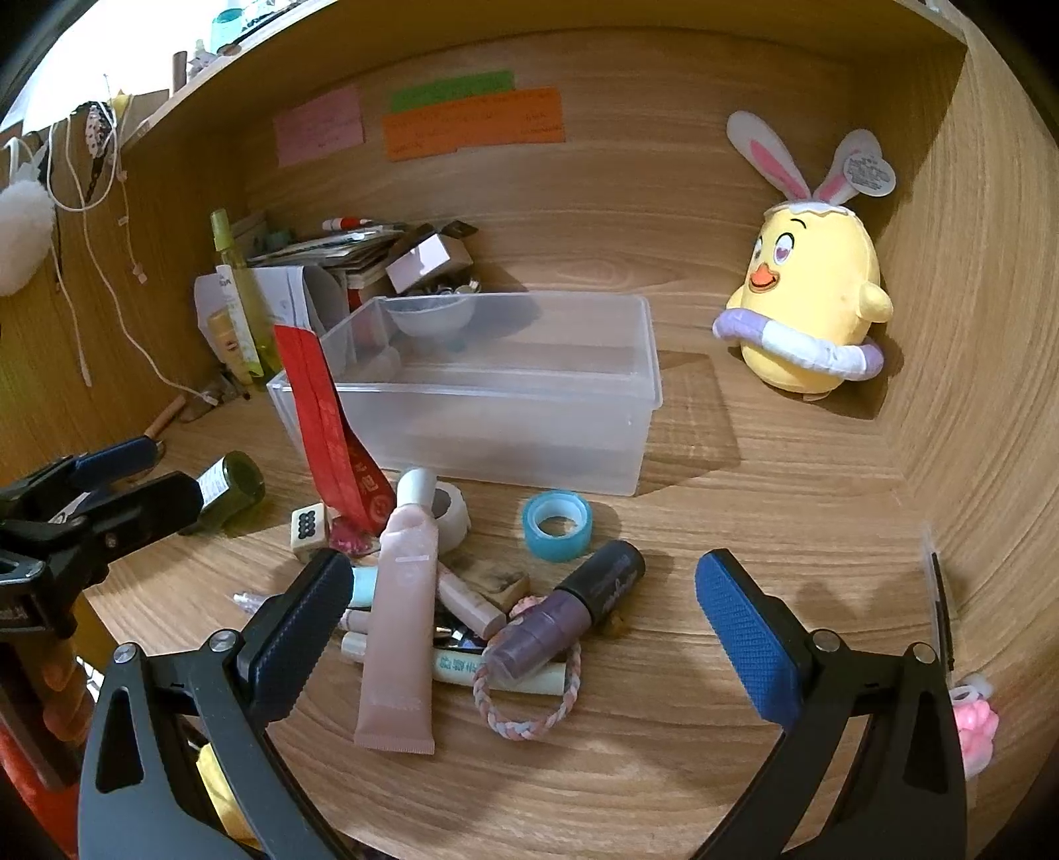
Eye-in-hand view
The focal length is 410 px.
To move the red pouch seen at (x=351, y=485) onto the spot of the blue tape roll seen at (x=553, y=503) by the shortest path, which way does it go in the image, left or right?
Right.
Is it untrue that the red pouch is not right of the blue tape roll?
No.
